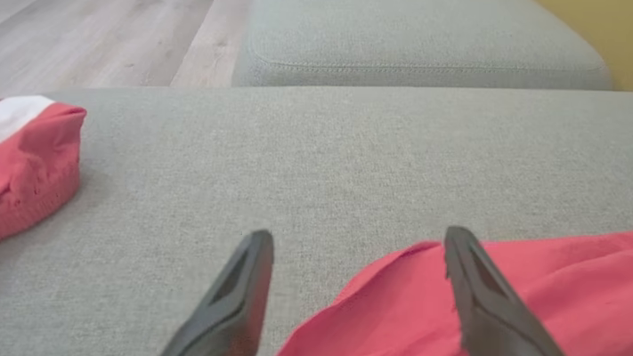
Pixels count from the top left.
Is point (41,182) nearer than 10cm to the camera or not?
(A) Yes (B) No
B

